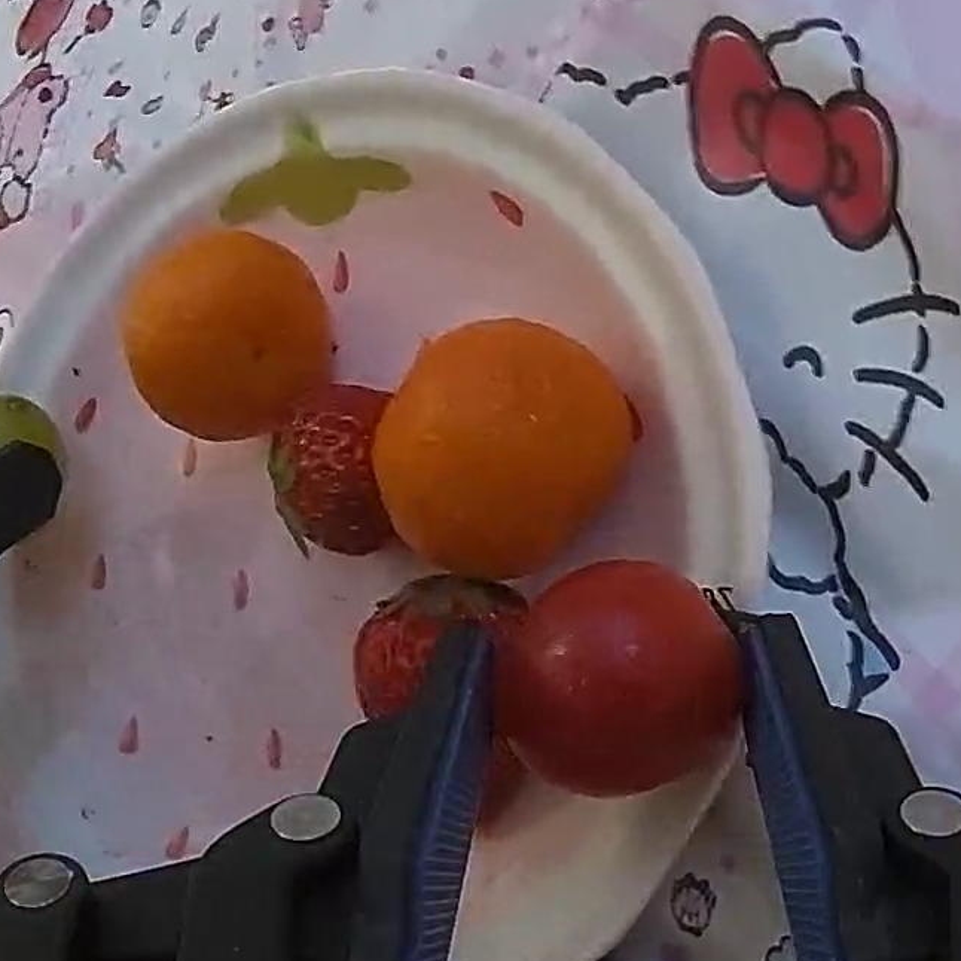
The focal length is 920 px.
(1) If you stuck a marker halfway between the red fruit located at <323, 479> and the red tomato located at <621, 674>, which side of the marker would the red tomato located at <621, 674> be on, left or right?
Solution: right
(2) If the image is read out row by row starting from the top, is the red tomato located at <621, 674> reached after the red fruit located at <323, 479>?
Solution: yes
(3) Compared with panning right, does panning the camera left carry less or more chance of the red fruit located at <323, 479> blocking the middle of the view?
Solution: more
